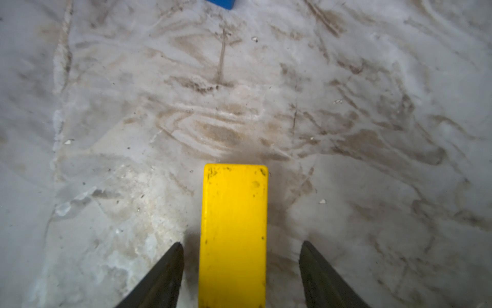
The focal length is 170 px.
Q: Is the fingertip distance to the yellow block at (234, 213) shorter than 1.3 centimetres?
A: no
